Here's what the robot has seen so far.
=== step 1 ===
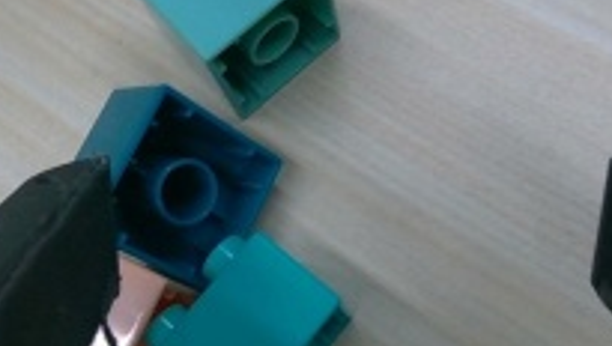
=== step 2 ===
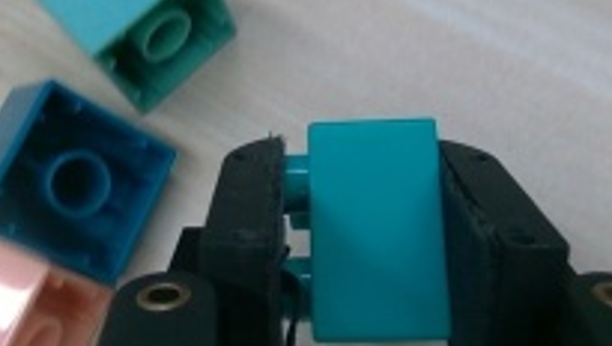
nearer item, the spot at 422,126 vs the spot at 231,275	The spot at 231,275
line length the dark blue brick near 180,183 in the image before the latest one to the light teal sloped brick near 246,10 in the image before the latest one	4cm
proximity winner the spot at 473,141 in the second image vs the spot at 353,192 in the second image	The spot at 353,192 in the second image
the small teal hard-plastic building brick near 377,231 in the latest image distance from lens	9cm
